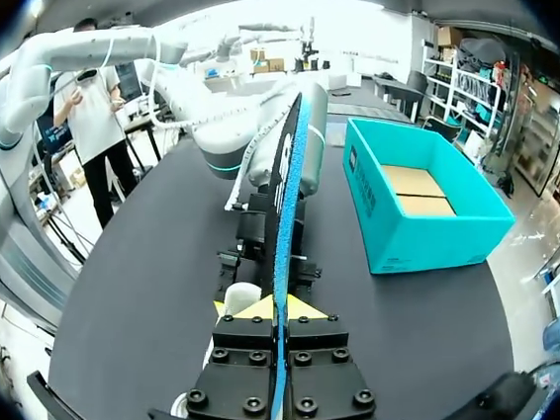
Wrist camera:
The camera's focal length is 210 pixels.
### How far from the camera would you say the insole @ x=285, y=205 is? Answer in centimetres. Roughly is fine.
About 10 centimetres.

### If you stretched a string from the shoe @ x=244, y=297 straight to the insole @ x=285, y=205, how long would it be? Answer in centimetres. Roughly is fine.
About 14 centimetres.

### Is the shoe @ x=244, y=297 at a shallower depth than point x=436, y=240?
Yes.

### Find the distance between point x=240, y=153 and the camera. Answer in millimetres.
About 314 millimetres.

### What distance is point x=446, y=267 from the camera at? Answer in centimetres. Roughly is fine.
About 30 centimetres.

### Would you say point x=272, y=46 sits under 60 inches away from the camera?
No.

